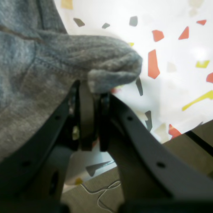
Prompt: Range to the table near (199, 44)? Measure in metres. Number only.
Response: 0.126

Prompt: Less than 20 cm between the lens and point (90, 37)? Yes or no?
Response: Yes

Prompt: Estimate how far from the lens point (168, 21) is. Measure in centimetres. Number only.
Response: 11.9

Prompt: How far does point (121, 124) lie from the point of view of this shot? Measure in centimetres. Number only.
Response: 8.1

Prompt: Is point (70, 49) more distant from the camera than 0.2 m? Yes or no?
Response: No

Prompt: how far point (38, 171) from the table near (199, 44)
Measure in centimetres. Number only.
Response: 13.5

